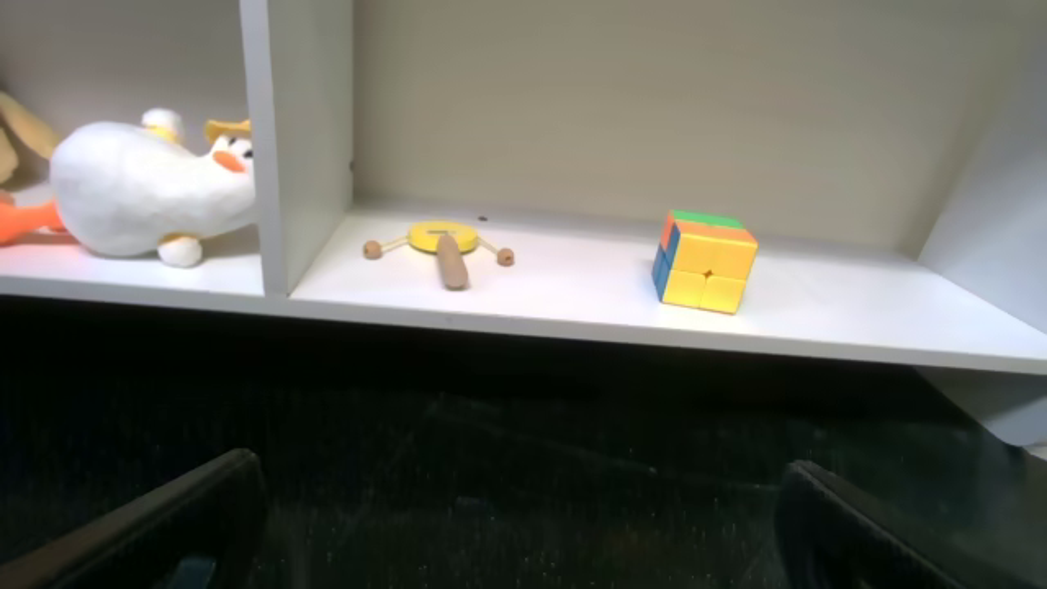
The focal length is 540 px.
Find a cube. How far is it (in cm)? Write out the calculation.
Location: (707, 246)
Edges: (656, 253), (749, 269)
Apparent size = sqrt((749 - 656)^2 + (269 - 253)^2) = 94 px
Physical size ≈ 6.1 cm
Depth = focal length * physical size / apparent size = 540 * 6.1 / 94 = 35.0 cm
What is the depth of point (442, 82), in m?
0.424
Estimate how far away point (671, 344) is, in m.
0.321
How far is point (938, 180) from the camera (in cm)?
48.2
